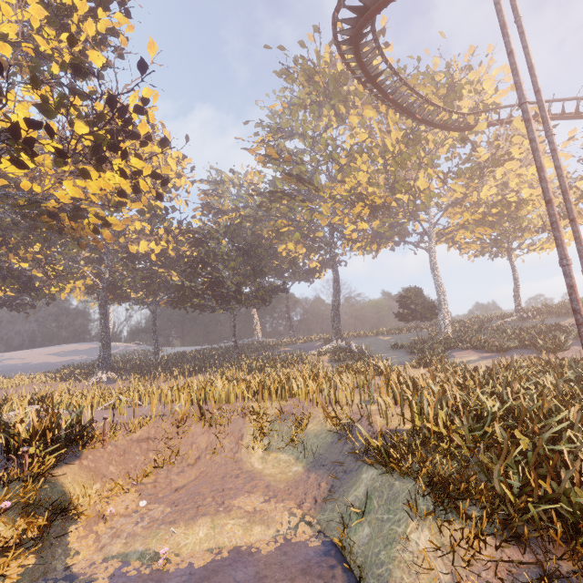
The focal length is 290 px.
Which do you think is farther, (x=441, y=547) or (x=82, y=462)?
(x=82, y=462)

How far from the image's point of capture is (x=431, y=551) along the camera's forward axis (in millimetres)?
4602

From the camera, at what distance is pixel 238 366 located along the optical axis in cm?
3158

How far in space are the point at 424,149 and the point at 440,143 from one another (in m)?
3.78

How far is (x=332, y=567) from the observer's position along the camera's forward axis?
18.2ft

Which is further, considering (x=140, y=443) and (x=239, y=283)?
(x=239, y=283)

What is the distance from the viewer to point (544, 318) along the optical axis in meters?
32.8

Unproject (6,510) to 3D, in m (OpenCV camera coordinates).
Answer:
(-6.14, 4.72, 6.29)

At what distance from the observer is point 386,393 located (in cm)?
1163

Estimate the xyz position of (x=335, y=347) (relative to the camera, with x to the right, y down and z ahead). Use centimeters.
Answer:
(573, 726, 3778)

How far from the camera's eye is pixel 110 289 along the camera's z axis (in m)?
39.2

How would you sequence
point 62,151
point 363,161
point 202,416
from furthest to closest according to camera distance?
1. point 363,161
2. point 62,151
3. point 202,416

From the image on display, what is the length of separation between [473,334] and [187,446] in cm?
2832

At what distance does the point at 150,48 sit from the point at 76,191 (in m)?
8.73

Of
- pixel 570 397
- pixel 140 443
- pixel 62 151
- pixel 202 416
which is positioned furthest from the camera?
pixel 62 151

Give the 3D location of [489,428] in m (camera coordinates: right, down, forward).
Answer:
(4.80, 3.32, 7.06)

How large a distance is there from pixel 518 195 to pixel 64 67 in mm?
38517

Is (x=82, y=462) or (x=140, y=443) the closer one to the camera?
(x=82, y=462)

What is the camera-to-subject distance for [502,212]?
3522cm

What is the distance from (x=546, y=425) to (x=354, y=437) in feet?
15.8

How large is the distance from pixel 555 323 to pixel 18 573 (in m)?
36.9

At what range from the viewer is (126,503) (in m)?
7.95

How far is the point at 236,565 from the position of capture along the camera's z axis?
5770mm
